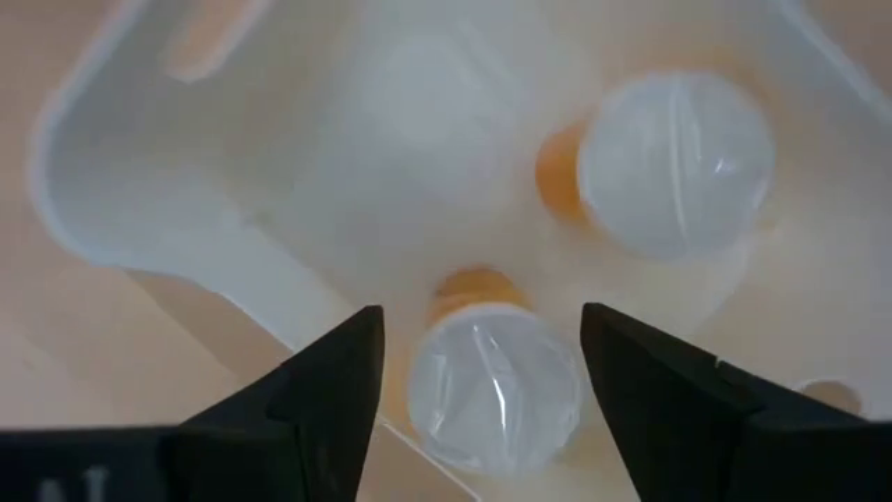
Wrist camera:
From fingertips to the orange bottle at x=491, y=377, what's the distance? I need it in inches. 0.5 in
